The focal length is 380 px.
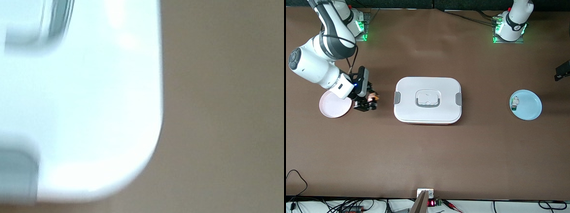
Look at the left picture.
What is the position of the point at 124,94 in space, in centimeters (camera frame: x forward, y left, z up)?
(27.9, 1.3, 0.8)

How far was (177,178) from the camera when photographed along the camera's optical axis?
16.78 inches

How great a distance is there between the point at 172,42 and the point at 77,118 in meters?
0.28

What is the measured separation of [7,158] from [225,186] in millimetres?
275

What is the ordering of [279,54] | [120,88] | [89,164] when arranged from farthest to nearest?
1. [279,54]
2. [120,88]
3. [89,164]

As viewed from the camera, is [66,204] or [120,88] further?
[66,204]

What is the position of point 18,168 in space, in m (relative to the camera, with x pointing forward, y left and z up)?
(0.235, 0.080, -0.040)

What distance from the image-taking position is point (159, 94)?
0.29m

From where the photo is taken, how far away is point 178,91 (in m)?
0.48

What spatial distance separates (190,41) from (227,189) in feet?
0.65

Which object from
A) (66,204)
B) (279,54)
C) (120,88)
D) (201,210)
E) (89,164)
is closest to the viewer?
(89,164)

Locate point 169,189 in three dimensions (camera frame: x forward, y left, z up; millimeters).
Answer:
(418, -30, -91)

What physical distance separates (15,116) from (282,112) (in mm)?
359

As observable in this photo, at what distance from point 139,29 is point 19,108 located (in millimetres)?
116

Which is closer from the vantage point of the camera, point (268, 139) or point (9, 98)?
point (9, 98)

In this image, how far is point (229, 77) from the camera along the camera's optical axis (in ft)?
1.65

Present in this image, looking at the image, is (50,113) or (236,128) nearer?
(50,113)

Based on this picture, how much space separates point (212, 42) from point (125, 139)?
298 mm

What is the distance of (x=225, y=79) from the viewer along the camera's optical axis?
500mm

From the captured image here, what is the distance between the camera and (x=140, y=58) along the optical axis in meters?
0.30

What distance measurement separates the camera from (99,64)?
0.935 ft

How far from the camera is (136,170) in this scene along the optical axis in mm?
266

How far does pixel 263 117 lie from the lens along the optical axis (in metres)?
0.49
